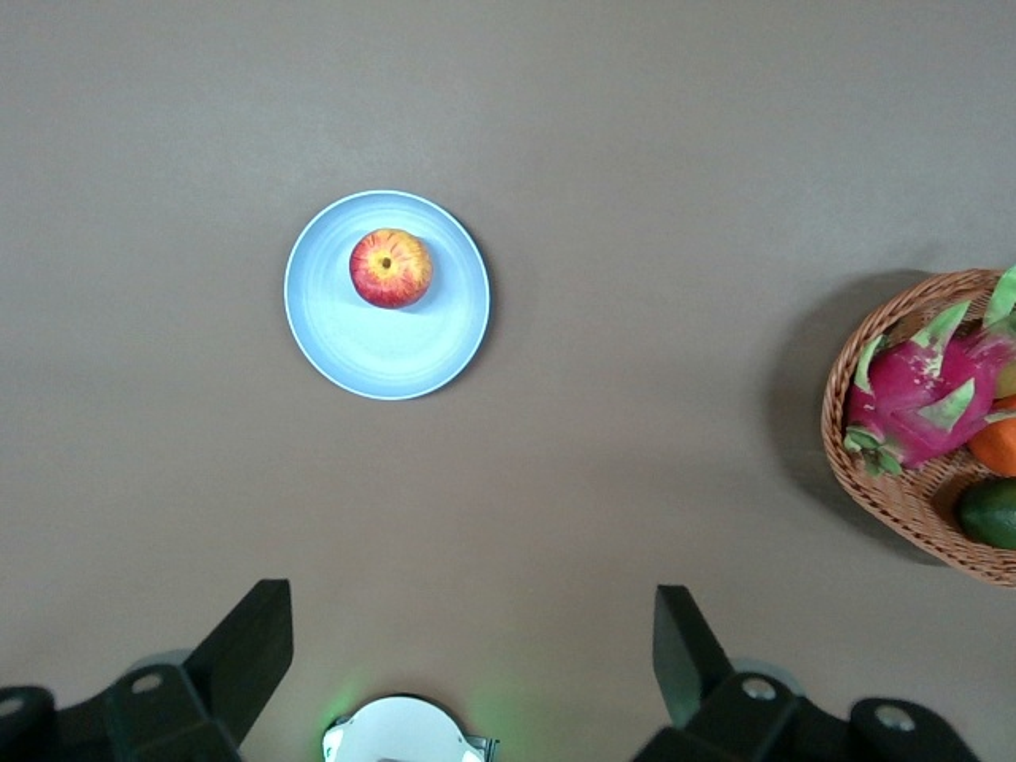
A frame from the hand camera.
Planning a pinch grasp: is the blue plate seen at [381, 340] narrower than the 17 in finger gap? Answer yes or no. yes
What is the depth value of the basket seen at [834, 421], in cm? 55 cm
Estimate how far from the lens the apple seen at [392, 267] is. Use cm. 54 cm
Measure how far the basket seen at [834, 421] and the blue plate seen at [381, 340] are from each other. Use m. 0.43 m
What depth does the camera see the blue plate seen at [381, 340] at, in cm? 61 cm
